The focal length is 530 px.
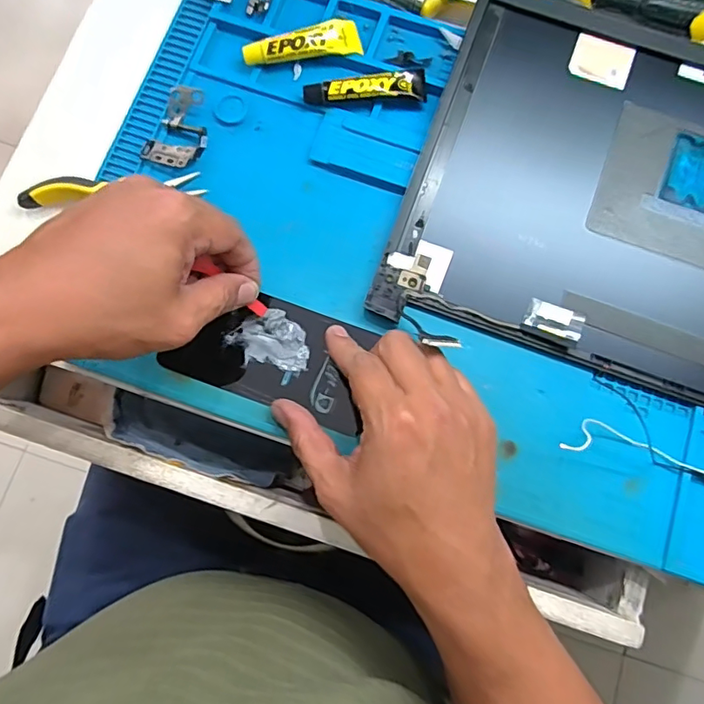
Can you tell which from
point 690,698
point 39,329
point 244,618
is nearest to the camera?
point 39,329

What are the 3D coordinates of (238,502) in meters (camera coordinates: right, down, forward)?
(-0.075, 0.100, 0.356)

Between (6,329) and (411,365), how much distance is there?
19.6 cm

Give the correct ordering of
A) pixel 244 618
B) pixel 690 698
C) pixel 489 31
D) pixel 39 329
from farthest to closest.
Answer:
pixel 690 698 > pixel 489 31 > pixel 244 618 > pixel 39 329

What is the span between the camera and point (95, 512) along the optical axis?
0.50 metres

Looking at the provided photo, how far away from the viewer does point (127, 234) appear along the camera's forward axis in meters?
0.24

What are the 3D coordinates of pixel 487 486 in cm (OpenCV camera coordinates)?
(7.4, 7.3, 29.2)

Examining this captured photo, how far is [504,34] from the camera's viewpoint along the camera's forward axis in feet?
1.22

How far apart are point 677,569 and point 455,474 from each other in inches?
6.55

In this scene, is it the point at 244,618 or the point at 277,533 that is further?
the point at 277,533

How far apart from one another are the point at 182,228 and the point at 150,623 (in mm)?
221

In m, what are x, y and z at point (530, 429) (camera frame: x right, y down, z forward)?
(0.116, 0.050, 0.346)

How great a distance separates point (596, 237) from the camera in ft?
1.17

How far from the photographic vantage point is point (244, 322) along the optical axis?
0.35 m

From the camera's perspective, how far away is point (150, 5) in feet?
1.35

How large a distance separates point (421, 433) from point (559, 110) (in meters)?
0.26

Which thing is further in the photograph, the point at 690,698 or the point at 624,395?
the point at 690,698

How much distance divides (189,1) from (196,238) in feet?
0.81

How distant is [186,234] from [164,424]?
0.639ft

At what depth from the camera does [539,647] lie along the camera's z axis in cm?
29.1

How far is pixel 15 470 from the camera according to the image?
41.79 inches

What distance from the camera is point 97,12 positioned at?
39.5 cm
